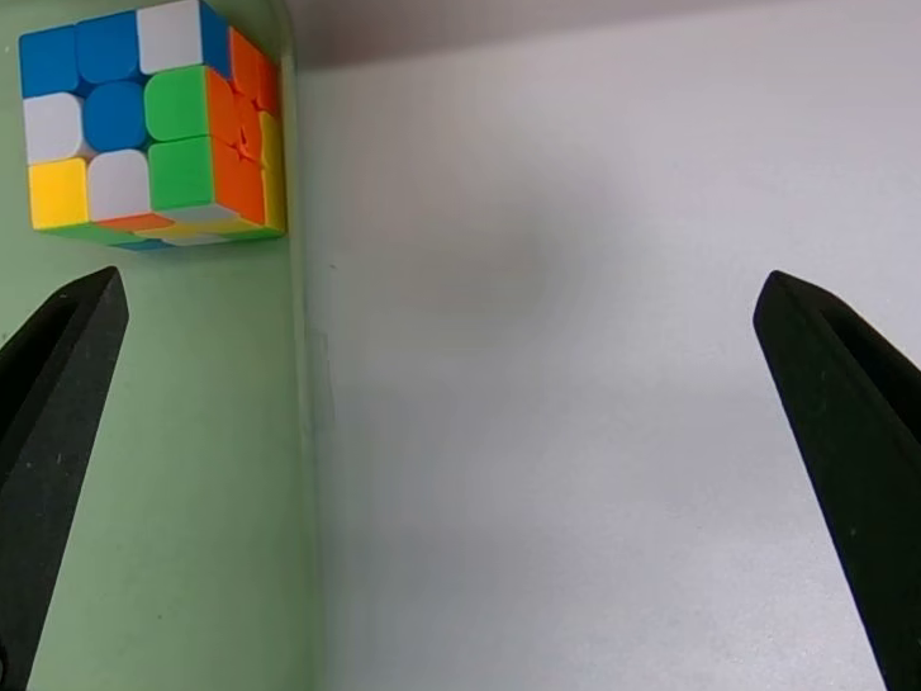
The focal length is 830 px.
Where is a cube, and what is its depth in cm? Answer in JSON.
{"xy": [153, 141], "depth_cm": 21.8}
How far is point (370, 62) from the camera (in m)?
0.271
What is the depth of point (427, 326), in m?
0.261
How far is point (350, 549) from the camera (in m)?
0.262
